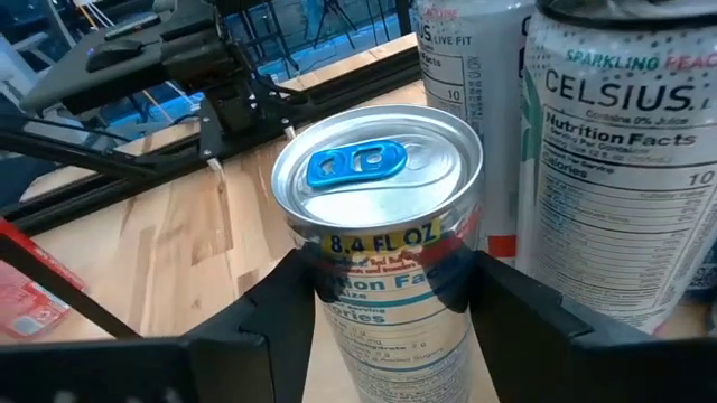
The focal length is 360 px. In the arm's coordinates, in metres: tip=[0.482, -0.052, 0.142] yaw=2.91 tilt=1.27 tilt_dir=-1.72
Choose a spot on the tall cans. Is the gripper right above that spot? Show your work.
Tall cans: pixel (627, 146)
Spot straight below the gripper: (400, 262)
Error right in the image ≈ 0.058 m
Error up in the image ≈ -0.001 m
Image right, in the arm's axes = (cos(yaw), sin(yaw)) = (cos(2.91), sin(2.91)) = (-0.973, 0.230)
Image up, in the arm's axes = (-sin(yaw), cos(yaw)) = (-0.230, -0.973)
Move = error right · image right + error up · image up = 0.058 · (-0.973, 0.230) + (-0.001) · (-0.230, -0.973) = (-0.056, 0.014) m
New position = tip + move = (0.482, -0.052) + (-0.056, 0.014) = (0.426, -0.038) m
Length of the move = √((-0.056)² + 0.014²) = 0.058 m
Lined up (within 0.02 m)? 0.058 ≥ 0.02, so no
